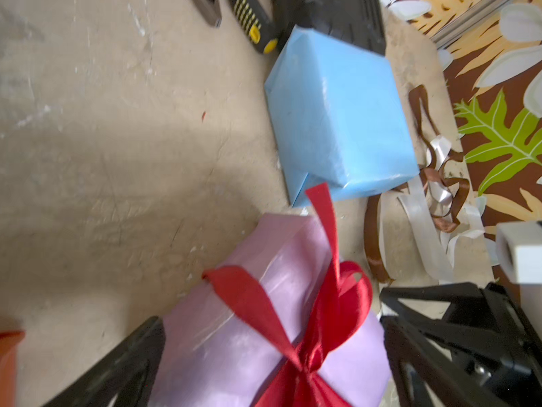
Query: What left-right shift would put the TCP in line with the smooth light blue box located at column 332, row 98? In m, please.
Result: 0.046 m to the right.
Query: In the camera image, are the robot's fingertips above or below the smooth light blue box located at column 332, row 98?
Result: Below.
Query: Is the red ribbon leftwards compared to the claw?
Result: No.
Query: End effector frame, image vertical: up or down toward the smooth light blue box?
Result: Up.
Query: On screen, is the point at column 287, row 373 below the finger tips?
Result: Yes.
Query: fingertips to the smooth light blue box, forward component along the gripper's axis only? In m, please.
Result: 0.146 m.
